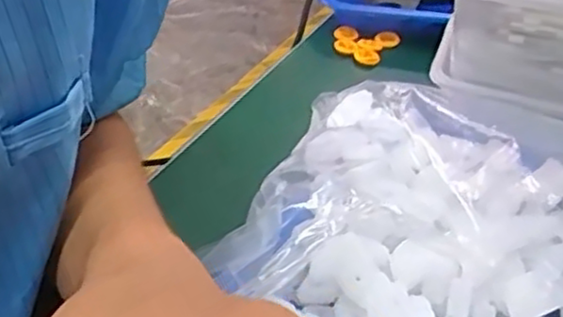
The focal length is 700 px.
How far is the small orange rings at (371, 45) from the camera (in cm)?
56.7
